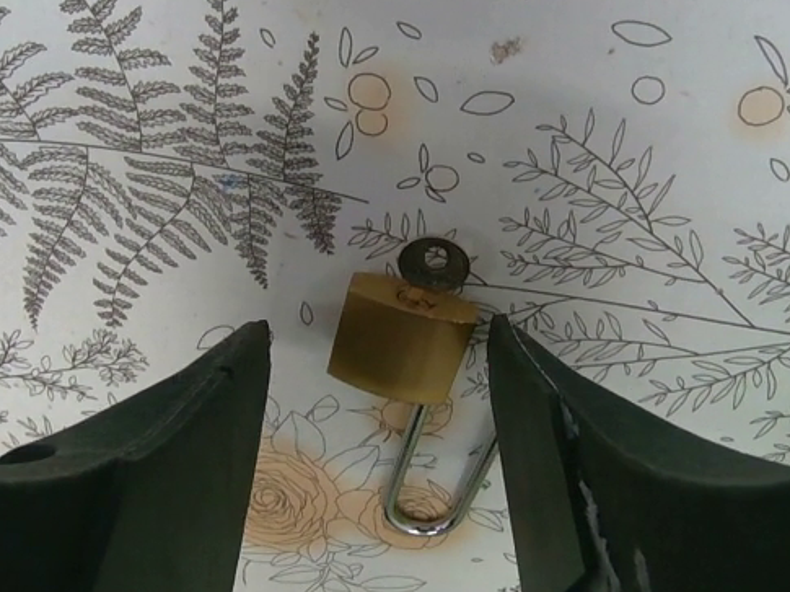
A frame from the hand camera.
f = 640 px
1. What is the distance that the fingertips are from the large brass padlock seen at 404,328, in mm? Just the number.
11
